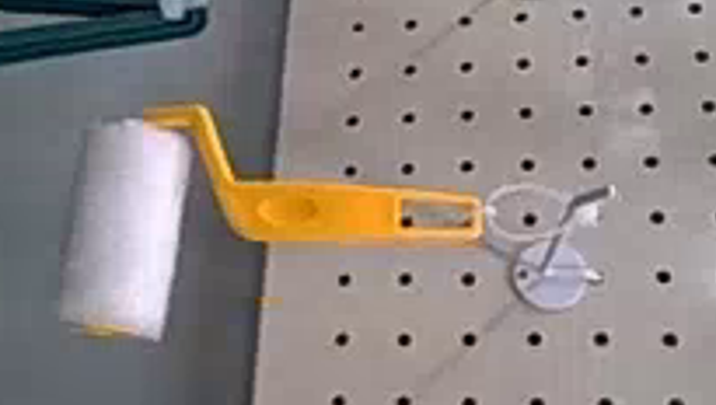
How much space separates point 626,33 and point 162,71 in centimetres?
26.8

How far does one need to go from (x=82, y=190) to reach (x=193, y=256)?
0.14 metres

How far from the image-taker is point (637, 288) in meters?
0.34

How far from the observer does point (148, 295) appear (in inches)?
10.73

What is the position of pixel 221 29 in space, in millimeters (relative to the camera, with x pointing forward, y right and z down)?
(477, -84, -106)

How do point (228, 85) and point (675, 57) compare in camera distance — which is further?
point (228, 85)

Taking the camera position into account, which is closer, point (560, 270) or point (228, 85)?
point (560, 270)

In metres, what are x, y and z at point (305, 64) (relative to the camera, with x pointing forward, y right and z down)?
(0.413, -0.028, -0.073)

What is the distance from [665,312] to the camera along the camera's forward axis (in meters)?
0.33

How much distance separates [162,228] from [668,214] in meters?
0.23

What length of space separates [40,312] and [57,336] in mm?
19

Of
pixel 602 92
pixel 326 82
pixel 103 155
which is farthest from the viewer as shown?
pixel 326 82

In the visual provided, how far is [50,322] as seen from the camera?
0.41 meters

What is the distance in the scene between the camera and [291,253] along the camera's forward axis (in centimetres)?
36.6

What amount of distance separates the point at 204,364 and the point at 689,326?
0.769 ft

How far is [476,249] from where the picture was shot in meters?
0.35

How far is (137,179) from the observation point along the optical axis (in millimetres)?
281

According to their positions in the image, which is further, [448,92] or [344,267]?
[448,92]

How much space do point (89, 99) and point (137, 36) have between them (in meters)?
0.20

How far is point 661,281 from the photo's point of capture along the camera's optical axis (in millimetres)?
341

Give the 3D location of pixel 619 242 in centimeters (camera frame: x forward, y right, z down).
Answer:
(34.6, 12.0, 1.9)

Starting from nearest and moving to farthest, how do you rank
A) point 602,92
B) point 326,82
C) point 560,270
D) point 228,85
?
point 560,270, point 602,92, point 326,82, point 228,85

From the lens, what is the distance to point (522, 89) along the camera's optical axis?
0.39 meters
